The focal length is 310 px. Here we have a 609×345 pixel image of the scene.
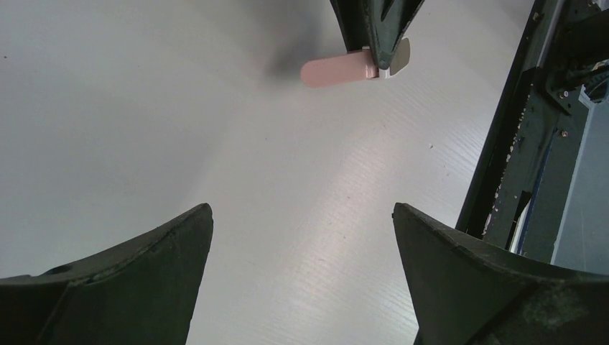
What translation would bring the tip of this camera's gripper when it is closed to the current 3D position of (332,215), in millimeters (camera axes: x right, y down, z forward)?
(25, 21, 139)

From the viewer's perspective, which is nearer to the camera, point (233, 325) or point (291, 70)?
point (233, 325)

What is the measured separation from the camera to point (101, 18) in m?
0.230

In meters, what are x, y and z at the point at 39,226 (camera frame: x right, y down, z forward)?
(-0.180, 0.035, 0.206)

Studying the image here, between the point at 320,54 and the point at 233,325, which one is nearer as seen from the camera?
the point at 233,325

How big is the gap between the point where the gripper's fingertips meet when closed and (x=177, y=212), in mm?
134

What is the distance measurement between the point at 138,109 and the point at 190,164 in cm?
5.6

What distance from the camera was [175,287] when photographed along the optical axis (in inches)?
4.20

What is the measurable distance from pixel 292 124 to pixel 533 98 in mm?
340

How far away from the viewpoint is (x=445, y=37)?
0.360 m

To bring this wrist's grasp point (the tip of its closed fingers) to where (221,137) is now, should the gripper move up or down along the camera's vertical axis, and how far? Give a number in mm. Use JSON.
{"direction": "up", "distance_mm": 48}

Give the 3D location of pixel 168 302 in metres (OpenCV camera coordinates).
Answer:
(-0.046, 0.042, 0.101)

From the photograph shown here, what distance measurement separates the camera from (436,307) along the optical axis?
0.335 ft

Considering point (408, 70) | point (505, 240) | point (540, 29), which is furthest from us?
point (540, 29)

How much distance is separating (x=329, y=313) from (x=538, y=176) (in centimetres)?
32.7

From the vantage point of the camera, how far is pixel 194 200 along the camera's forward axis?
24.5 centimetres

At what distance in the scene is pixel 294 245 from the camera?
273 mm

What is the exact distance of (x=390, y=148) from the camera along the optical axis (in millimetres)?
319

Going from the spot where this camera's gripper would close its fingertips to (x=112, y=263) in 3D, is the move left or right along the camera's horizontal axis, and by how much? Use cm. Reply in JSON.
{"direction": "left", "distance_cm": 4.8}

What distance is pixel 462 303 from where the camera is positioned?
0.279 ft

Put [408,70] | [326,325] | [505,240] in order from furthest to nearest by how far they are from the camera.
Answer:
[505,240] > [408,70] > [326,325]

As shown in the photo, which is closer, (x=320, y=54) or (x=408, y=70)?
(x=320, y=54)

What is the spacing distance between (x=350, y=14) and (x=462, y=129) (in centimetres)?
20.1

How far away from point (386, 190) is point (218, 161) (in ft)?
0.542

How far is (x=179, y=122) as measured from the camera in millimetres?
245

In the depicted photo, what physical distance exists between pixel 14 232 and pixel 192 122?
136 mm

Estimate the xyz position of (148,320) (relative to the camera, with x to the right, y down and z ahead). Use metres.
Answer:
(-0.046, 0.042, 0.089)
